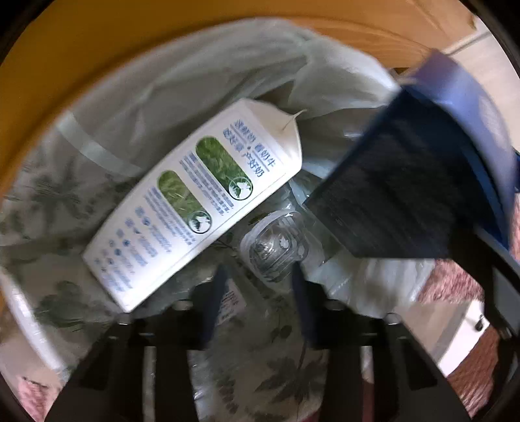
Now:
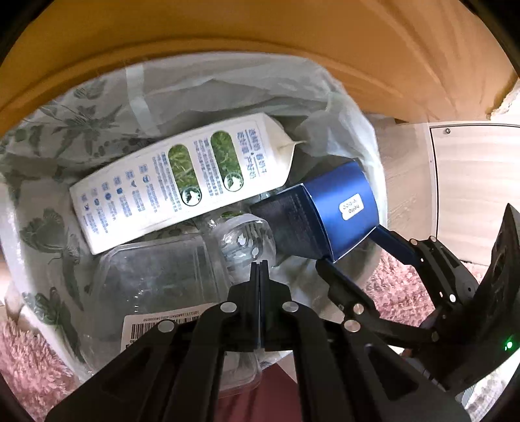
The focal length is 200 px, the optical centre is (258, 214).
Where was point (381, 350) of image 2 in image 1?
on the gripper
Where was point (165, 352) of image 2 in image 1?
on the gripper
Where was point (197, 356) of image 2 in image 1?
on the gripper
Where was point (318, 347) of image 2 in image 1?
on the gripper
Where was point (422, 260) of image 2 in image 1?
moved
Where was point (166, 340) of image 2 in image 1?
on the gripper
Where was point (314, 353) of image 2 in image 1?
on the gripper
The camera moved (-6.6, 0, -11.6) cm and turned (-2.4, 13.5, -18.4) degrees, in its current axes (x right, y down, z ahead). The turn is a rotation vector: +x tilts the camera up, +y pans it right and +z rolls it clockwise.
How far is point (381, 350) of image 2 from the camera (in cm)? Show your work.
Same point in image 1: it moves with the camera, so can't triangulate
Depth by eye ≈ 5.0 cm
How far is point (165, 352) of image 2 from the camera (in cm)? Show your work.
Same point in image 1: it moves with the camera, so can't triangulate
Depth by eye ≈ 5.4 cm
